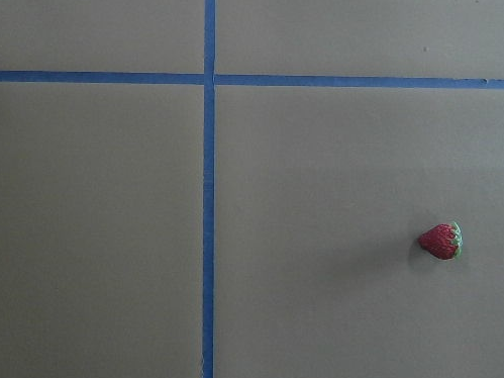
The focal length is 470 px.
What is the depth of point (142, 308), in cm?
41.5
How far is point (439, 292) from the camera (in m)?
0.44
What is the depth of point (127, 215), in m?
0.42
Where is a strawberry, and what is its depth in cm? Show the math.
Pixel: (439, 242)
Edges: (418, 246), (462, 238)
Apparent size = √((462 - 418)² + (246 - 238)²) = 45 px
True size ≈ 3.9 cm
Depth = focal length × true size / apparent size = 470 × 3.9 / 45 = 40.7 cm
